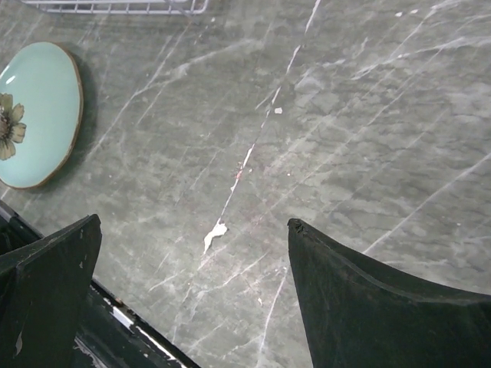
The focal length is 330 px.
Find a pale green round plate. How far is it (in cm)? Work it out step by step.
Location: (37, 90)
Edges: (17, 187), (50, 43)
Size in pixels = √((50 - 17)² + (187 - 43)²) = 148 px
Physical size ≈ 19.7 cm
Depth = focal length · physical size / size in pixels = 330 · 19.7 / 148 = 43.9 cm
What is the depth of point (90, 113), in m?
0.422
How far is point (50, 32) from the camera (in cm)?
47.3
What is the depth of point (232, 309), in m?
0.312
